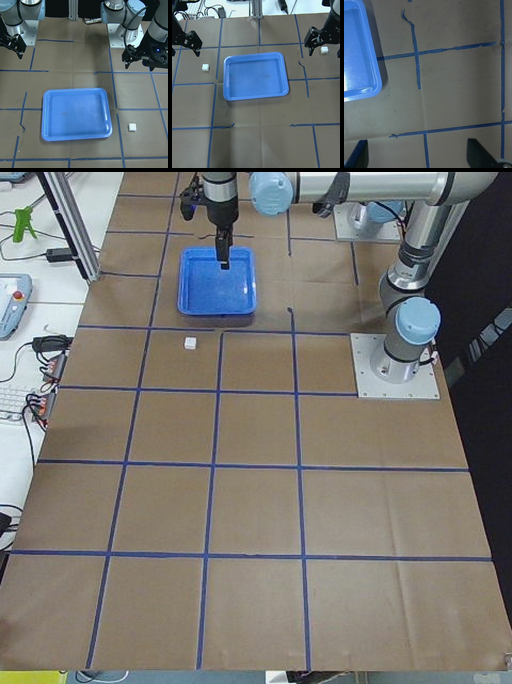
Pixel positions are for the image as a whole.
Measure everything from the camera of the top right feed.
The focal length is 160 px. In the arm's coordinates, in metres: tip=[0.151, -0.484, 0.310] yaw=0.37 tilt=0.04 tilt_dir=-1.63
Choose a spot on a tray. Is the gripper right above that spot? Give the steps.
Tray: at (375, 70)
Where the gripper would land: (410, 88)
Gap right in the image ≈ -0.092 m
Gap up in the image ≈ 0.056 m
Image right, in the arm's axes = (cos(yaw), sin(yaw)) = (cos(0.37), sin(0.37)) = (0.932, 0.362)
Image up, in the arm's axes = (-sin(yaw), cos(yaw)) = (-0.362, 0.932)
Move = gap right × image right + gap up × image up = -0.092 × (0.932, 0.362) + 0.056 × (-0.362, 0.932) = (-0.106, 0.019) m
Target = tip + move = (0.151, -0.484) + (-0.106, 0.019) = (0.045, -0.465) m
Distance to move = √((-0.106)² + 0.019²) = 0.108 m
Lined up (within 0.02 m)? 0.108 ≥ 0.02, so no
